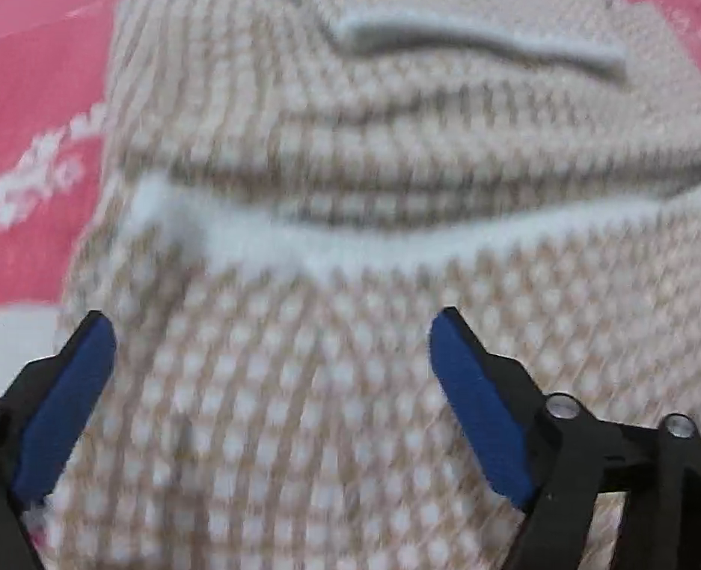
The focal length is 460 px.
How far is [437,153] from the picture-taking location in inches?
7.46

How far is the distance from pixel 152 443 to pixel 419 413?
0.09 m

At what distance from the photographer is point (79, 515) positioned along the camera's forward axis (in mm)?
123

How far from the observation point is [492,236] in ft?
0.59

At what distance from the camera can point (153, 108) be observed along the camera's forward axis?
0.585ft

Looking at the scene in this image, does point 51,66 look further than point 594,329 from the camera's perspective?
Yes

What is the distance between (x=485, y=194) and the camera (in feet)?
0.64

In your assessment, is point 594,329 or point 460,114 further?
point 460,114

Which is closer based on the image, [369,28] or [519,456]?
[519,456]

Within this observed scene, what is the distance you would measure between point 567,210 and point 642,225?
0.05 metres

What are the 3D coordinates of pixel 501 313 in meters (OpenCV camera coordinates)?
(0.058, 0.012, 0.170)

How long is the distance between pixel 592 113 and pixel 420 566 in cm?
23.0

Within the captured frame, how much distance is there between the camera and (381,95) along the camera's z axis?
0.666 ft

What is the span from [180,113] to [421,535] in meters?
0.19

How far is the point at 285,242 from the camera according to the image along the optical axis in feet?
0.58

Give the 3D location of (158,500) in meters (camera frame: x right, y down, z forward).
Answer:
(-0.059, 0.075, 0.132)

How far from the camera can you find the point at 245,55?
0.20 meters

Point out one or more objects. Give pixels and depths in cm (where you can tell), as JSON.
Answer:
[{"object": "white cuff", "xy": [481, 41], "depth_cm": 22.5}, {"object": "sweater", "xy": [345, 356], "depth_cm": 16.1}, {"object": "white band", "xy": [420, 236]}]
